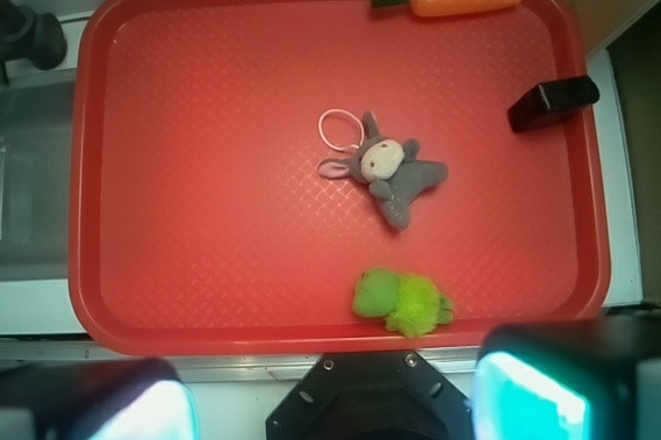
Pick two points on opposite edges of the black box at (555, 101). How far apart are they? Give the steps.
Actual span ≈ 6.6 cm
Opposite edges: (508, 115), (598, 89)
Apparent span = √((598 − 508)² + (115 − 89)²) = 94 px
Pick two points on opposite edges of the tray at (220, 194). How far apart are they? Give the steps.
Actual span ≈ 41.0 cm
Opposite edges: (73, 170), (596, 152)
Apparent span = √((596 − 73)² + (170 − 152)²) = 523 px
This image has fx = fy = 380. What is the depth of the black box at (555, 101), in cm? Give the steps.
Distance = focal length × actual span / apparent span = 380 × 6.6 / 94 = 26.7 cm
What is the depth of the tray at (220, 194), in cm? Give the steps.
Distance = focal length × actual span / apparent span = 380 × 41.0 / 523 = 29.8 cm
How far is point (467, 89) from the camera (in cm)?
31.2
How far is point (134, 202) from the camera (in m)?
0.298
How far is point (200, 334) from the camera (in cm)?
28.4
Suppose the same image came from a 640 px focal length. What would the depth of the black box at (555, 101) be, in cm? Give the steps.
Distance = focal length × actual span / apparent span = 640 × 6.6 / 94 = 44.9 cm
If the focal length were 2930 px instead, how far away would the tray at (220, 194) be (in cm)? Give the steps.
Distance = focal length × actual span / apparent span = 2930 × 41.0 / 523 = 229.7 cm
